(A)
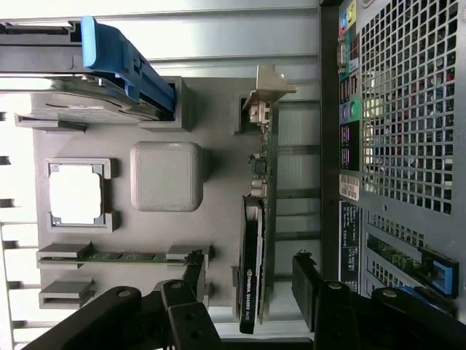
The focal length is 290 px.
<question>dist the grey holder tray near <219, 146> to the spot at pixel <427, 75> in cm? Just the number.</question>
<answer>16.2</answer>
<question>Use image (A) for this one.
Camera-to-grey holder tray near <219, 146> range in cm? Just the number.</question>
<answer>25.5</answer>
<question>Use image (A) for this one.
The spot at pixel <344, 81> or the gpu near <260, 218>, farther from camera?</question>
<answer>spot at pixel <344, 81></answer>
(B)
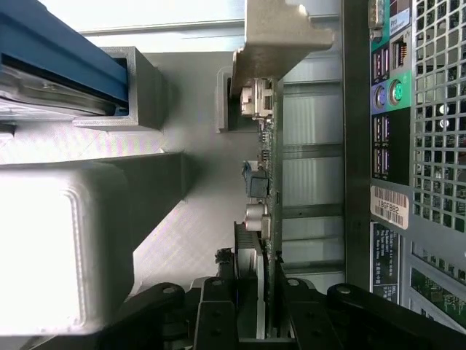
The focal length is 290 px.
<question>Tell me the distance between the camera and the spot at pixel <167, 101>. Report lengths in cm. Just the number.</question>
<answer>17.9</answer>
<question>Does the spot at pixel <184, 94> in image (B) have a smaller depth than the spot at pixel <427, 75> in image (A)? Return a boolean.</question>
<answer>False</answer>
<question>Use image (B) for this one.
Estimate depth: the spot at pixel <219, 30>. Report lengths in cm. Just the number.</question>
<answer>17.9</answer>
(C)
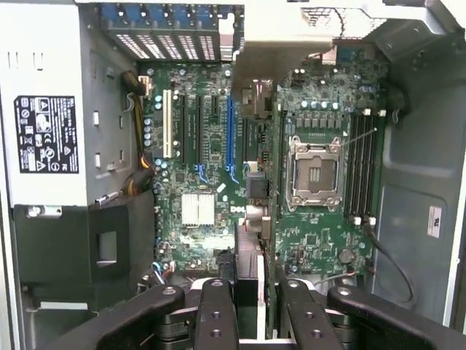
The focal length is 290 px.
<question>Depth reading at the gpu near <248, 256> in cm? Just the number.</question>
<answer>13.3</answer>
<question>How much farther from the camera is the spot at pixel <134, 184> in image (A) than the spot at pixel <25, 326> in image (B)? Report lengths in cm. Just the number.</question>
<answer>7.1</answer>
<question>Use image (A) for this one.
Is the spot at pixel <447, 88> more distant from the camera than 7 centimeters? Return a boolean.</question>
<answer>True</answer>
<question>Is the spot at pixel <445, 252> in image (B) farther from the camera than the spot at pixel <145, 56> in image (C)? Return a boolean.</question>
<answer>False</answer>
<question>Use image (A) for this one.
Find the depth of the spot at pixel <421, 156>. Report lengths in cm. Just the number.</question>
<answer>13.8</answer>
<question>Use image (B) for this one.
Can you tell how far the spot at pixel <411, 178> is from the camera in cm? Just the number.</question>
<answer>13.3</answer>
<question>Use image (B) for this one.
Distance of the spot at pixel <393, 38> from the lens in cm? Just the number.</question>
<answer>14.0</answer>
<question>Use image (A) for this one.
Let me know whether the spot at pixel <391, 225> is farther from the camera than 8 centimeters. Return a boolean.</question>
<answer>True</answer>
